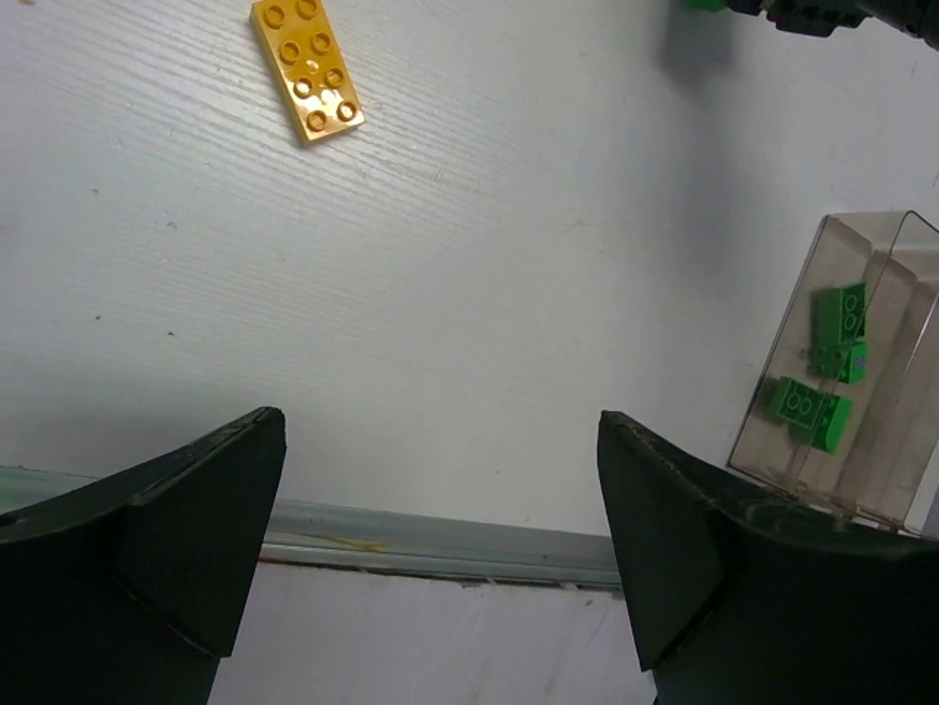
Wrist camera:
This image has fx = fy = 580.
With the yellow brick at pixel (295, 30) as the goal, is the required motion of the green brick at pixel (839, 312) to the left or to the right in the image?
left

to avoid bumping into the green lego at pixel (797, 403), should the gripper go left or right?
left

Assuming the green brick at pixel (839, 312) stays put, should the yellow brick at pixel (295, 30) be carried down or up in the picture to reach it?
down

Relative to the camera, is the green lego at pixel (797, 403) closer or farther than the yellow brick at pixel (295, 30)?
farther

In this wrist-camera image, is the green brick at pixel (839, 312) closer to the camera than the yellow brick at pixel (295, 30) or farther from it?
farther

